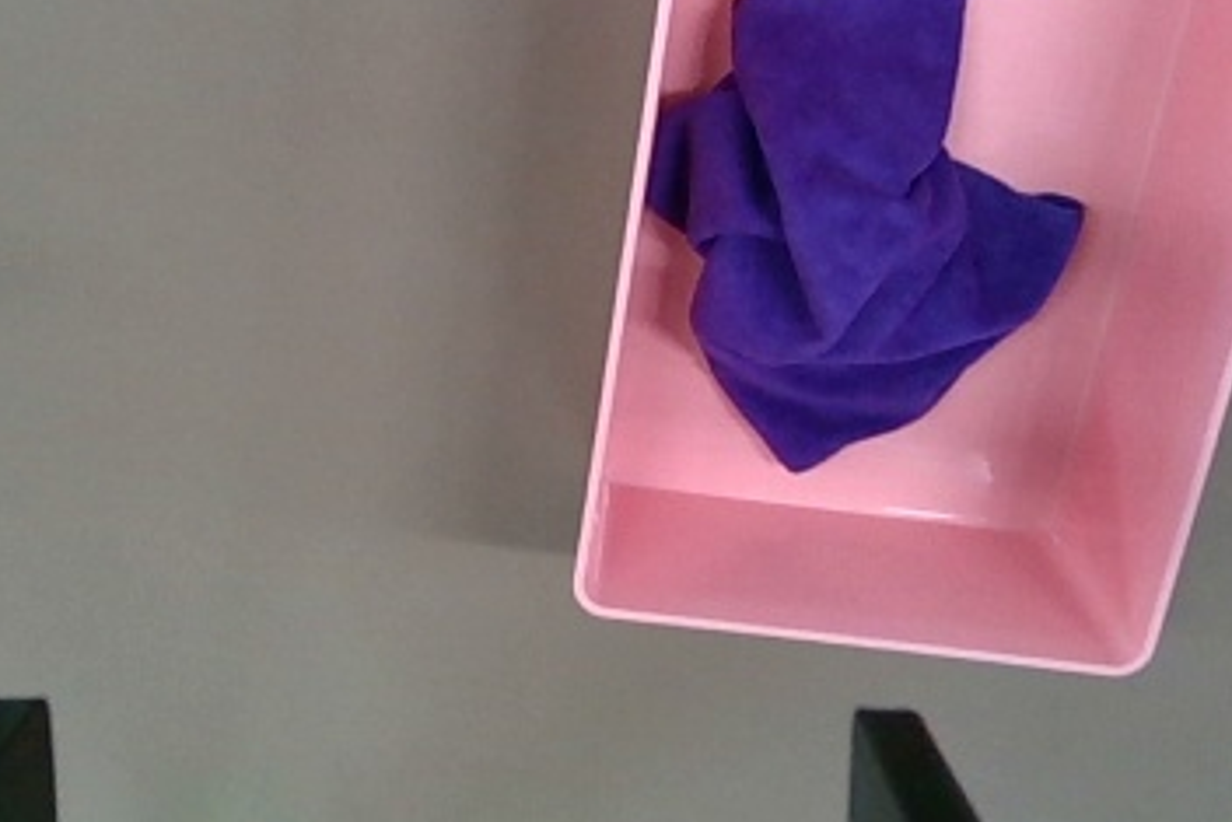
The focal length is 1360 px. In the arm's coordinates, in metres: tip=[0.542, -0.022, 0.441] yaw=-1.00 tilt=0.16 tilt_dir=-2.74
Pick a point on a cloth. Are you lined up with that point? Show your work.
Cloth: pixel (841, 222)
Going straight down, the gripper lands at: (546, 104)
Gap right in the picture ≈ 0.119 m
Gap up in the picture ≈ -0.038 m
Picture right, in the arm's axes = (cos(yaw), sin(yaw)) = (cos(-1.00), sin(-1.00)) = (0.540, -0.841)
Picture up, in the arm's axes = (-sin(yaw), cos(yaw)) = (0.841, 0.540)
Move = gap right × picture right + gap up × picture up = 0.119 × (0.540, -0.841) + (-0.038) × (0.841, 0.540) = (0.032, -0.121) m
Goal = tip + move = (0.542, -0.022) + (0.032, -0.121) = (0.574, -0.143) m
Distance to move = √(0.032² + (-0.121)²) = 0.125 m
Lined up (within 0.02 m)? 0.125 ≥ 0.02, so no
